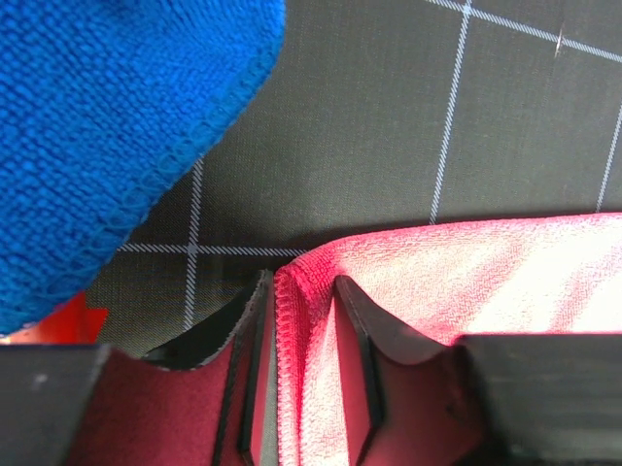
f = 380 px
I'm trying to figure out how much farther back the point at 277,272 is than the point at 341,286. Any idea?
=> About 2.6 cm
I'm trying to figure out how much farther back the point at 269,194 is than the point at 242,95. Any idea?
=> About 7.8 cm
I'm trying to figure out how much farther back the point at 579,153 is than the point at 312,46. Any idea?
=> About 5.5 cm
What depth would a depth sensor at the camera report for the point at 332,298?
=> About 15.1 cm
